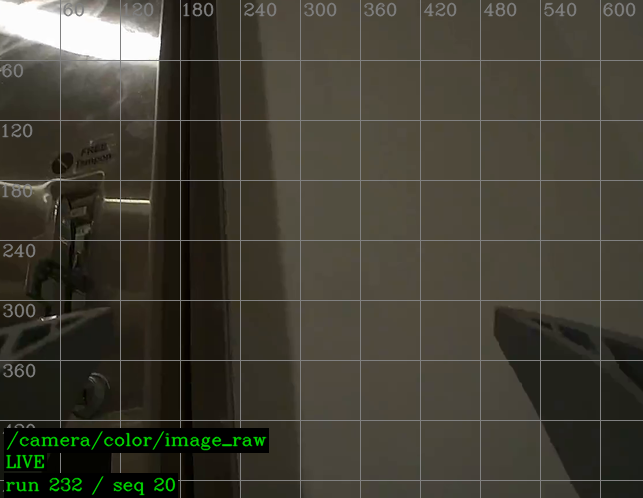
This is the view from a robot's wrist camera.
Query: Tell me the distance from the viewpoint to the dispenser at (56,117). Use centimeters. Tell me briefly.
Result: Close to 36.9 centimetres.
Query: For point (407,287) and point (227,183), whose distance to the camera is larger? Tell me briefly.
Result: That's point (227,183).
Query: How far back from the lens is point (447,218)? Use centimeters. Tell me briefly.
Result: I'd estimate 33.1 centimetres.
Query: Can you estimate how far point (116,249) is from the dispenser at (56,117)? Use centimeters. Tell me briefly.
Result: Around 12.8 centimetres, point to point.
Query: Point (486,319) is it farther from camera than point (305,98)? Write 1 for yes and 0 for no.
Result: 0
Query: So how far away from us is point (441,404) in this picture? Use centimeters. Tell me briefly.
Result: I'd say 29.0 centimetres.
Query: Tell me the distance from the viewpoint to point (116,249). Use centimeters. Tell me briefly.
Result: About 30.9 centimetres.
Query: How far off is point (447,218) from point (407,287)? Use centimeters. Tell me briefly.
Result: Around 4.8 centimetres, point to point.
